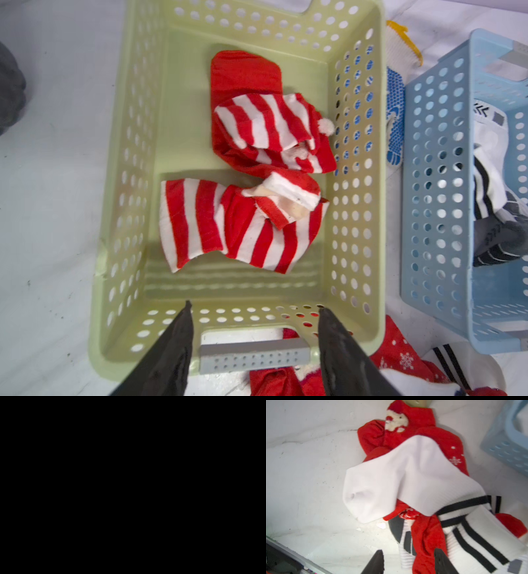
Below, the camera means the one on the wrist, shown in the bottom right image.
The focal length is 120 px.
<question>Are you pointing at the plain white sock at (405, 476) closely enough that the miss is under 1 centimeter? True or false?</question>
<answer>false</answer>
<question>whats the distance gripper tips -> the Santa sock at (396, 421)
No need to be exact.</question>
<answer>18 centimeters</answer>
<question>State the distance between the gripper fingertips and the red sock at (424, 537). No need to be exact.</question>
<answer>8 centimeters</answer>
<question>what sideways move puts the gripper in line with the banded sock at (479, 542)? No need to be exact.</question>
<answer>right 9 centimeters</answer>
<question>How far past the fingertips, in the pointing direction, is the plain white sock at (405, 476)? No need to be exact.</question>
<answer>9 centimeters</answer>
